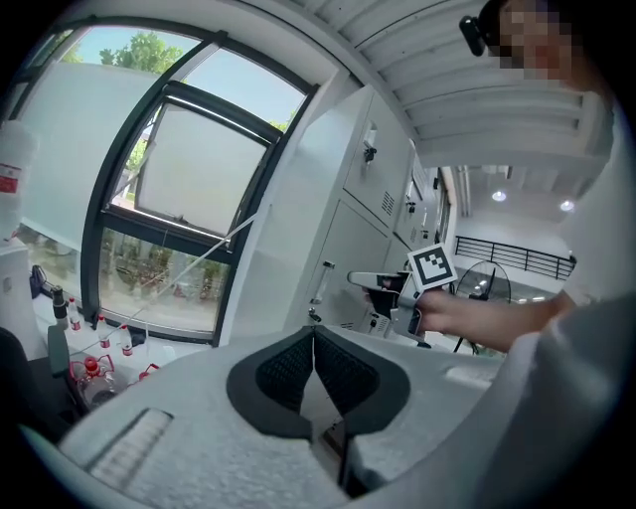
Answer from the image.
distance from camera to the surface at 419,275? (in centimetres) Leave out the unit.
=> 21
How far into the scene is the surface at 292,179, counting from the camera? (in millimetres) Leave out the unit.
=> 542
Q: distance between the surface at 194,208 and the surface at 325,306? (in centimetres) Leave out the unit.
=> 93
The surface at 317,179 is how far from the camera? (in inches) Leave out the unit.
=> 15
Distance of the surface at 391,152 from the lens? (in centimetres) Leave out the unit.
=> 44
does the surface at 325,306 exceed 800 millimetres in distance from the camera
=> No.
